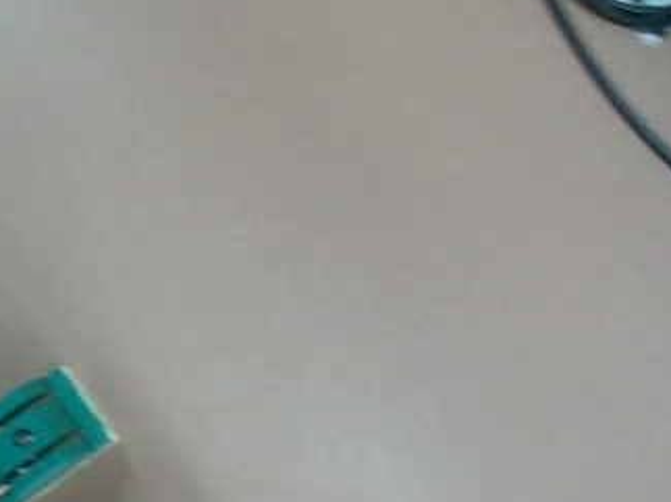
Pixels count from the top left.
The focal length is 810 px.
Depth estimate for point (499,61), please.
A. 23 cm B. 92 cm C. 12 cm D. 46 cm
D
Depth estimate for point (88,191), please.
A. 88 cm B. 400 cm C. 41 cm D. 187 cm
C
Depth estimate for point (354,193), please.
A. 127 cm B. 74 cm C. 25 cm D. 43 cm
D
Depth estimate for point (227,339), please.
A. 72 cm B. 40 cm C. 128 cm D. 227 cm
B
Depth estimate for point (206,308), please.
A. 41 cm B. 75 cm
A
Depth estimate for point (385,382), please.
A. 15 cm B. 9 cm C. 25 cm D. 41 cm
D
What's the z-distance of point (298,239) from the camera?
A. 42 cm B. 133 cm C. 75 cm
A
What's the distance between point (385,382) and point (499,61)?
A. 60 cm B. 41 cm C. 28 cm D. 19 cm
D
